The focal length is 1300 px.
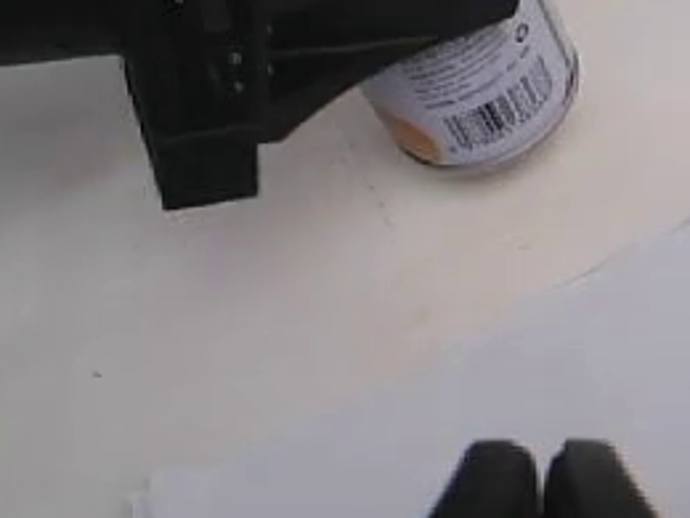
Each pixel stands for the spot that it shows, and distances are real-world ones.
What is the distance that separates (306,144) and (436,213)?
5.7 centimetres

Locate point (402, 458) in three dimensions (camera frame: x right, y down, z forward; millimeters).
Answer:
(15, 52, 346)

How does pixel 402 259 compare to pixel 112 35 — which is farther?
pixel 402 259

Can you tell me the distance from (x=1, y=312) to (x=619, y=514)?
0.355 metres

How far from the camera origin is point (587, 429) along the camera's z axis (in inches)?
13.00

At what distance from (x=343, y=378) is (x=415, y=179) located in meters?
0.069

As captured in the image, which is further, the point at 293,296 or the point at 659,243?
the point at 293,296

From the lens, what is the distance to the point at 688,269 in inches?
13.54

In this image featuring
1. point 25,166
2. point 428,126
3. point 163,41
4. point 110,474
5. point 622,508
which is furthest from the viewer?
point 25,166

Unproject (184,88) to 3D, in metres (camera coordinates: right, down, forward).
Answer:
(-0.035, -0.037, 0.295)

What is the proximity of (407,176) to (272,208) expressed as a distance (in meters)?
0.044

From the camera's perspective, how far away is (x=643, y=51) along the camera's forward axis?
39.3 cm

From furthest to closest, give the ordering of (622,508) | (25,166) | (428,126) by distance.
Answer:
(25,166) > (428,126) > (622,508)

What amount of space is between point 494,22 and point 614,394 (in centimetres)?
10.0

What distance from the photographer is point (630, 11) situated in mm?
404

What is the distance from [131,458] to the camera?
0.380 meters

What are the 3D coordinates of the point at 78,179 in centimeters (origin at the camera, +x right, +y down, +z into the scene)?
(-8.8, -2.7, 45.2)

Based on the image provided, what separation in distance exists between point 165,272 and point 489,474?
31.4 centimetres

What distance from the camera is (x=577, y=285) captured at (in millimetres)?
355

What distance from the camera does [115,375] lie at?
1.308 ft

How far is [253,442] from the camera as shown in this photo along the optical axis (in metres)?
0.367

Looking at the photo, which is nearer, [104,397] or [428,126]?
[428,126]

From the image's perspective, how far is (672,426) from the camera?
32.2 centimetres
